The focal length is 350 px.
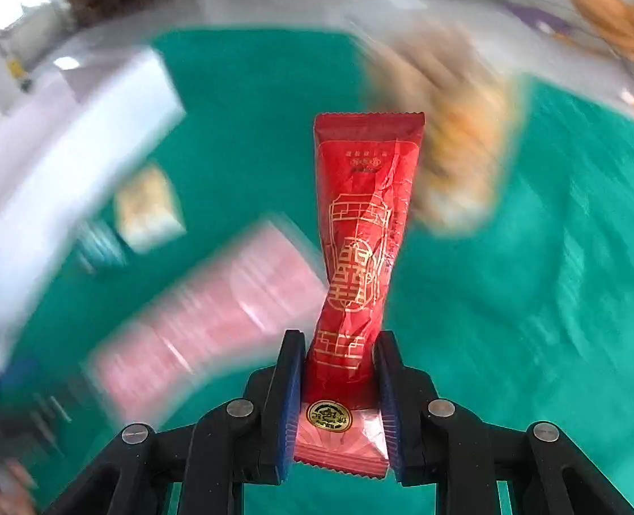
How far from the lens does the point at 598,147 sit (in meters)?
0.28

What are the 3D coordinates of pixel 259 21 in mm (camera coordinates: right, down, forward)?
(-391, -1518, 1871)

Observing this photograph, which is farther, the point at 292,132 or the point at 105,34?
the point at 105,34

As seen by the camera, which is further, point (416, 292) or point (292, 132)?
point (292, 132)

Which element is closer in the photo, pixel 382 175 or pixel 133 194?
pixel 382 175

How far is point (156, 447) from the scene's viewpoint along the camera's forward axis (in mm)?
69

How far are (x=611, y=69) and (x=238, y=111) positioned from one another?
6.610 feet

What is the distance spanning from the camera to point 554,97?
0.32 meters

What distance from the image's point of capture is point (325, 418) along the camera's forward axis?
0.10 m

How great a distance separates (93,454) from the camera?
0.656 ft

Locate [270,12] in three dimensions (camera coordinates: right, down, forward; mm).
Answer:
(-337, -1646, 1936)

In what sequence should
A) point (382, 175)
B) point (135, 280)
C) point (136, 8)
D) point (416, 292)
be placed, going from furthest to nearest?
1. point (136, 8)
2. point (135, 280)
3. point (416, 292)
4. point (382, 175)

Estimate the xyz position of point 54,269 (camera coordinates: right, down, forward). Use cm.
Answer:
(-28.9, 1.5, 30.5)

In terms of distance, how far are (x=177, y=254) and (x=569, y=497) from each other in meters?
0.30

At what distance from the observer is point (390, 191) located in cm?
12.3

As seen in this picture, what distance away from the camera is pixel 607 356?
179mm

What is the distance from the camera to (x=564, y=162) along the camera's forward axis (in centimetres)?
27.1

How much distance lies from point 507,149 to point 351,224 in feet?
0.84

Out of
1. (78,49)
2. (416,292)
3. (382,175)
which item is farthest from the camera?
(78,49)

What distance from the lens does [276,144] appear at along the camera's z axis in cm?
33.5

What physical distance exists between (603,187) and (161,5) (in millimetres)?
4087

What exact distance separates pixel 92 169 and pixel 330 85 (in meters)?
0.29

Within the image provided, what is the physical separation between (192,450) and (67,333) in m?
0.29
